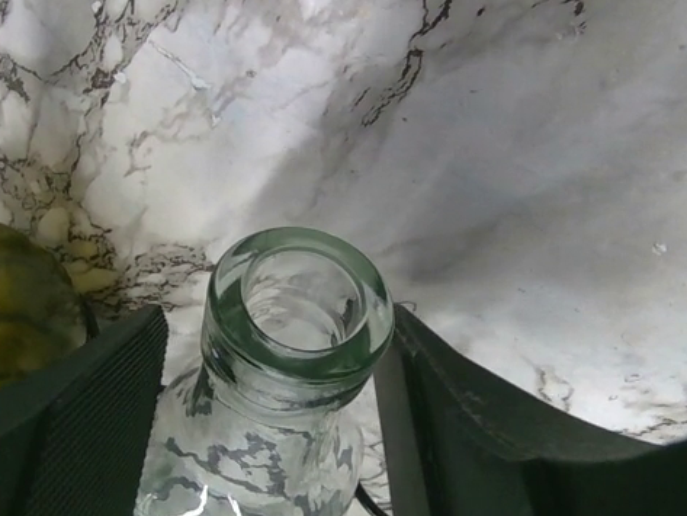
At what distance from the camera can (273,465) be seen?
5.36 inches

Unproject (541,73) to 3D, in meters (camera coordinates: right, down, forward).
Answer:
(0.036, -0.034, 0.116)

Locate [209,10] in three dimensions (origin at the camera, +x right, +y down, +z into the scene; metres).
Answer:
(-0.029, -0.053, 0.132)

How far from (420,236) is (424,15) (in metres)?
0.052

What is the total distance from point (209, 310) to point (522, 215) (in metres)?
0.068

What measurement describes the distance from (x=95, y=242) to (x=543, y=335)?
0.139m

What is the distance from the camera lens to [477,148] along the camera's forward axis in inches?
5.11

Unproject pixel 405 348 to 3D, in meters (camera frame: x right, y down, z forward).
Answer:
(0.011, 0.016, 0.115)

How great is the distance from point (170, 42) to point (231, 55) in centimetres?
1.6

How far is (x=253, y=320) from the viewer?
0.404 ft

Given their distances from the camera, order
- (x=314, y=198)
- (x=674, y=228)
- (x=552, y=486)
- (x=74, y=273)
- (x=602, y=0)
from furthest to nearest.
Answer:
(x=74, y=273), (x=314, y=198), (x=674, y=228), (x=602, y=0), (x=552, y=486)

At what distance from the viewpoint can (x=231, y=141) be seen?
0.152 m

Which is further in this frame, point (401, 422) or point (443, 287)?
point (443, 287)

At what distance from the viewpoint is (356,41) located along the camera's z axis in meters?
0.124

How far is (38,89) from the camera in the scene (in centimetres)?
16.6

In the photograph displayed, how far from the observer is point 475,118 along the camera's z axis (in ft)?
0.412

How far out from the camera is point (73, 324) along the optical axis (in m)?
0.175

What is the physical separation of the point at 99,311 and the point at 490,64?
16.9cm

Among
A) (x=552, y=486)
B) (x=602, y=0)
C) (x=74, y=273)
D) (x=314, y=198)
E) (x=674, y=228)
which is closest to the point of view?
(x=552, y=486)

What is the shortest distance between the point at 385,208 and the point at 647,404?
0.078 m

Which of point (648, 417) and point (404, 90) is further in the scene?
point (648, 417)

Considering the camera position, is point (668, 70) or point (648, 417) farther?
point (648, 417)

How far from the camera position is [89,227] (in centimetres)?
19.6
